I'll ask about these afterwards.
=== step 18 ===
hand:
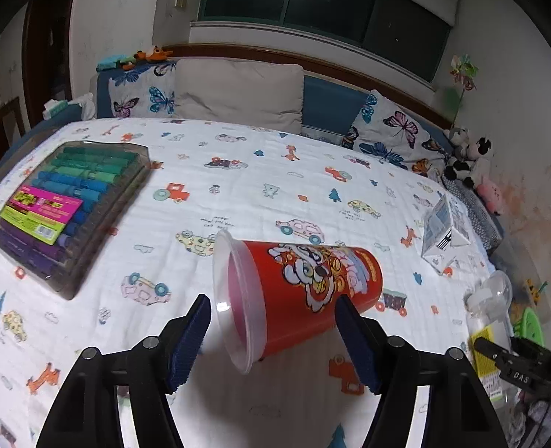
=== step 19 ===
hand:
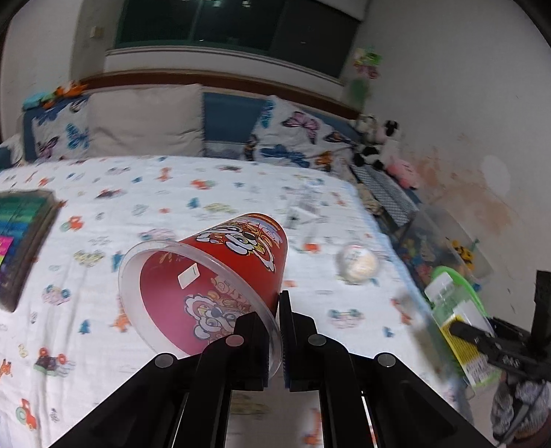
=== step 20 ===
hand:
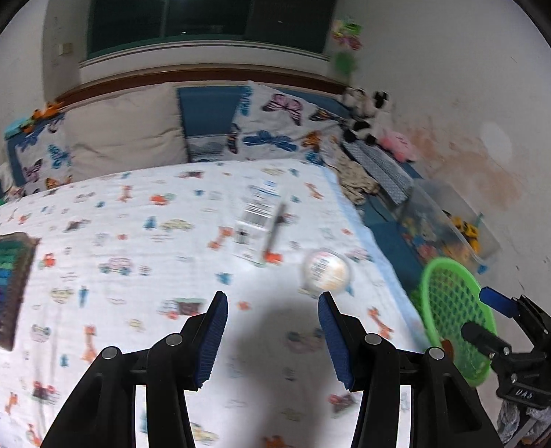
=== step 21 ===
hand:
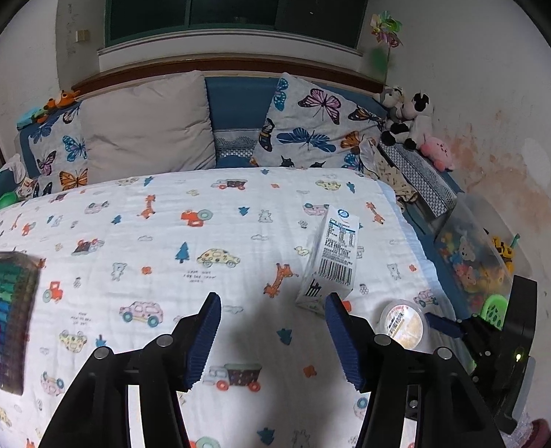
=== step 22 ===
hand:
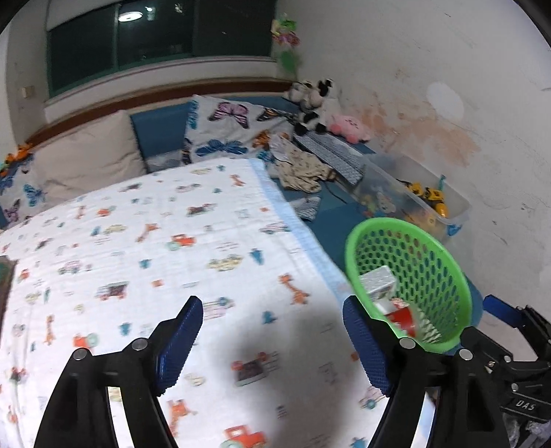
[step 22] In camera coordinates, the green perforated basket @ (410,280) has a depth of 43.2 cm.
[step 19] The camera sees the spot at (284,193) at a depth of 44.9 cm.
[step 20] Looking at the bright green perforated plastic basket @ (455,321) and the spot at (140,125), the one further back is the spot at (140,125).
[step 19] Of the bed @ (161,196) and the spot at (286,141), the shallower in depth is the bed @ (161,196).
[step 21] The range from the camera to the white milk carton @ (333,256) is 20.8 cm.
